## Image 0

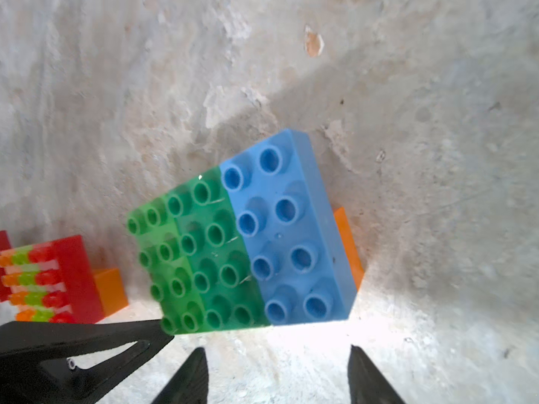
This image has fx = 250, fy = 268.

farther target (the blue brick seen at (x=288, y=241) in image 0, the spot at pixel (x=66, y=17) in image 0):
The spot at pixel (x=66, y=17) in image 0.
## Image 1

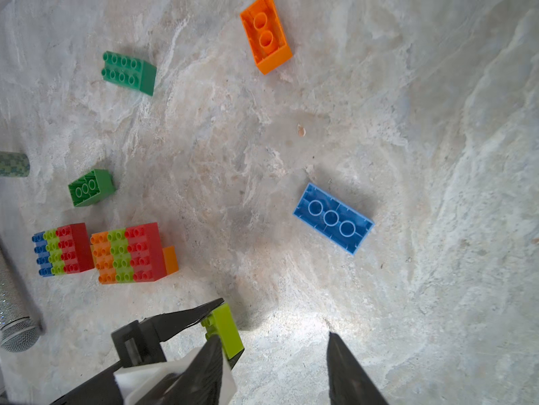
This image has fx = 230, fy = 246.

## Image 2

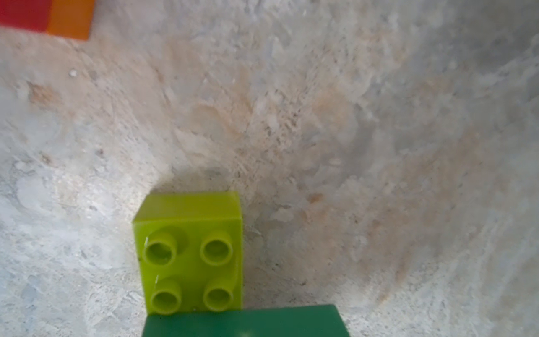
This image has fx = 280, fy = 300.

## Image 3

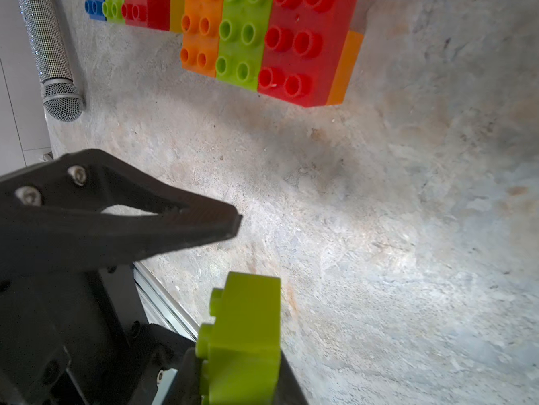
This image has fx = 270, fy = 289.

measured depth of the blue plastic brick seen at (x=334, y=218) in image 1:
0.20 m.
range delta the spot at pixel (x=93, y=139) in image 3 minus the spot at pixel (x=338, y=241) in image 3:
0.20 m.
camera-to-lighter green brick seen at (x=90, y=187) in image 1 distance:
0.32 m.
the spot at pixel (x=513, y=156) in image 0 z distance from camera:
0.09 m.
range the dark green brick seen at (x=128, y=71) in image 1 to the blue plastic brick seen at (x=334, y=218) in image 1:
0.30 m.
